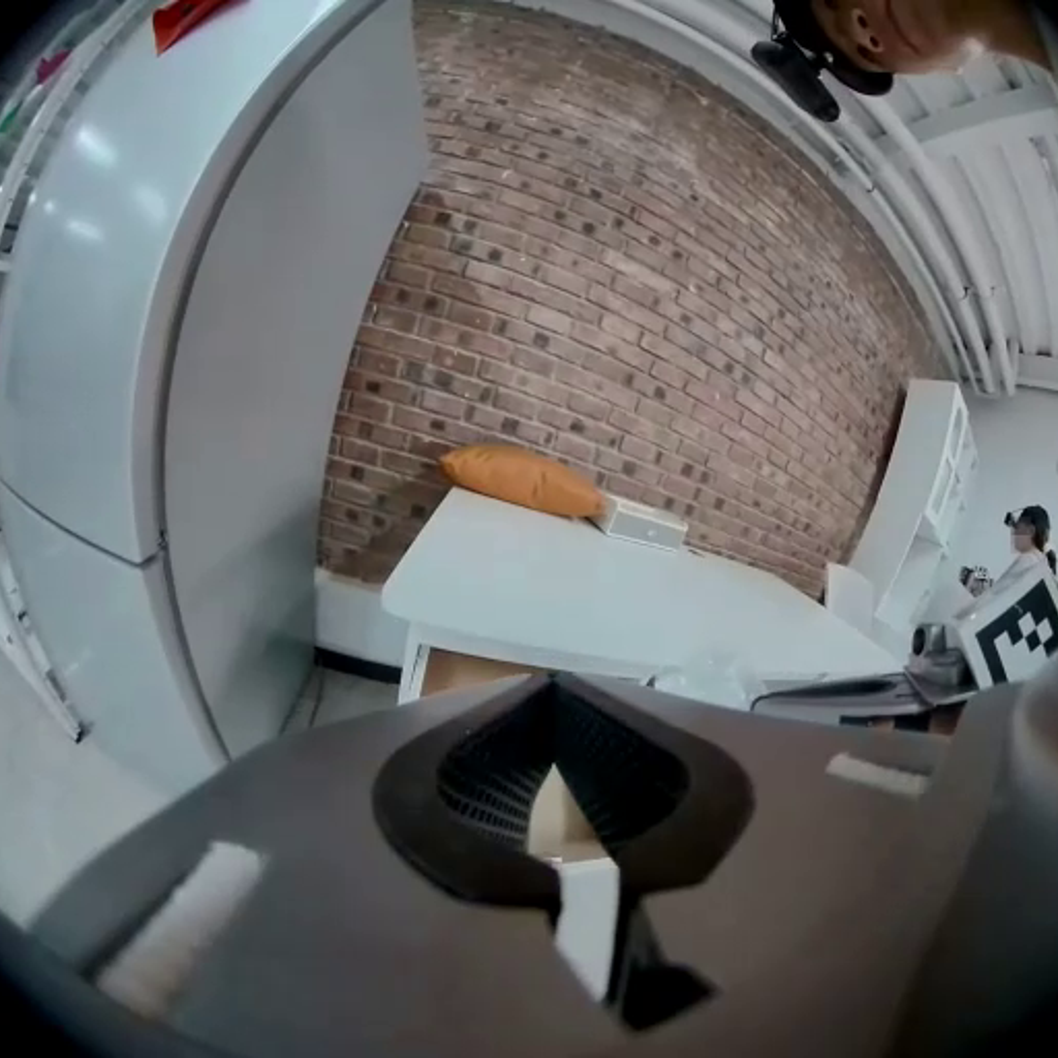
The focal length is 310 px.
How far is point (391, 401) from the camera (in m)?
0.71
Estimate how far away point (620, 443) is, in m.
0.87
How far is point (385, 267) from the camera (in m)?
0.59
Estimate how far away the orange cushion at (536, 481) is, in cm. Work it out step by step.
Real size ≈ 36.7 cm
Edge pixels: (446, 455), (605, 501)
Size in the image = √((605 - 446)² + (501 - 455)²) = 166 px
Distance from the camera = focal length · real size / size in the image = 310 · 36.7 / 166 = 68.5 cm
